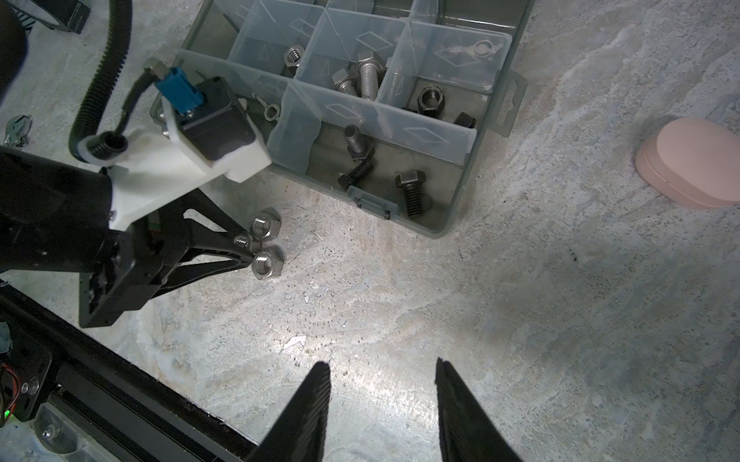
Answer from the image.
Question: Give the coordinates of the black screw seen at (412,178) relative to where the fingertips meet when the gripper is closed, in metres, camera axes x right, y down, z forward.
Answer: 0.027, -0.085, 0.108

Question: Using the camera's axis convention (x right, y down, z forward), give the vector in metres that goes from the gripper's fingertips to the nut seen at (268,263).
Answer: -0.101, -0.018, 0.145

